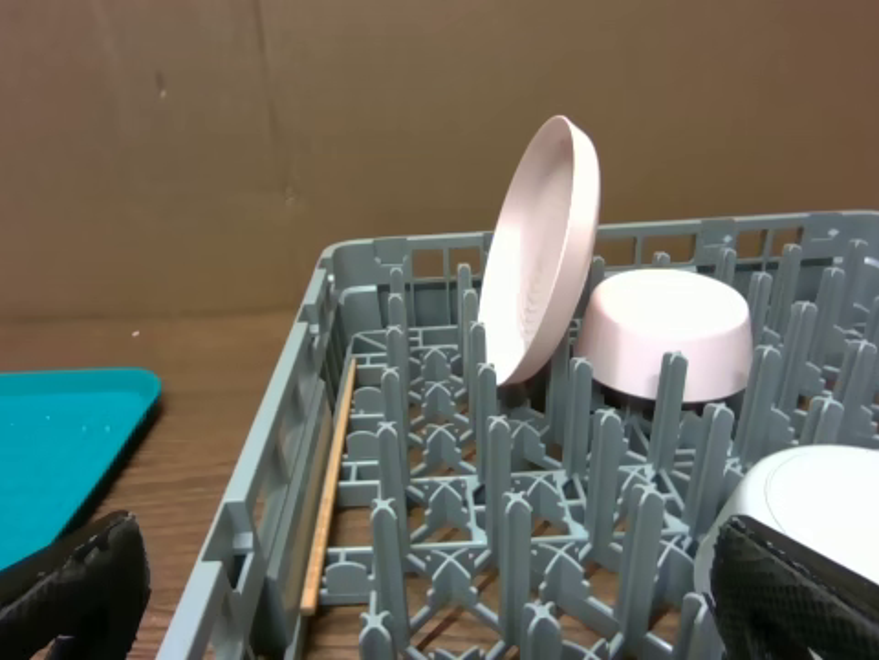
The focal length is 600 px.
<question>Which of the smaller round whitish-pink plate located at (548, 220) and the thin wooden stick located at (325, 521) has the smaller distance to the fingertips?</question>
<answer>thin wooden stick</answer>
